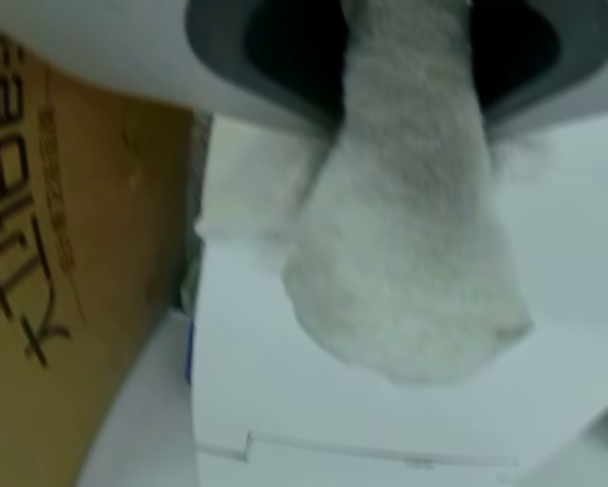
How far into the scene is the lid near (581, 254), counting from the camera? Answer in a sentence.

From the lens, the lid near (581, 254) is about 12.7 cm away.

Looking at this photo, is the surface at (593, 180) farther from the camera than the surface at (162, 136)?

Nope

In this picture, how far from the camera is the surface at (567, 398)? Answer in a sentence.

Seen from the camera, the surface at (567, 398) lies at a depth of 17.5 cm.

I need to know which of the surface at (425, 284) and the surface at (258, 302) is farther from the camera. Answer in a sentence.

Of the surface at (425, 284) and the surface at (258, 302), the camera is farther from the surface at (258, 302).

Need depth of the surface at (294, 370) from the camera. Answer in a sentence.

The distance between the lens and the surface at (294, 370) is 18.9 cm.

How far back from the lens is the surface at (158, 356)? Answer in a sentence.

In camera coordinates, the surface at (158, 356) has a depth of 61.9 cm.

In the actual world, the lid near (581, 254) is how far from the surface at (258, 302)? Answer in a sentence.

Taking depth into account, the lid near (581, 254) and the surface at (258, 302) are 19.1 cm apart.

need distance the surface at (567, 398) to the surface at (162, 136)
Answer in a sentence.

The vector from the surface at (567, 398) to the surface at (162, 136) has a length of 66.4 cm.

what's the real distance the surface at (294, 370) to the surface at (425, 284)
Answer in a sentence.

The actual distance between the surface at (294, 370) and the surface at (425, 284) is close to 14.1 cm.

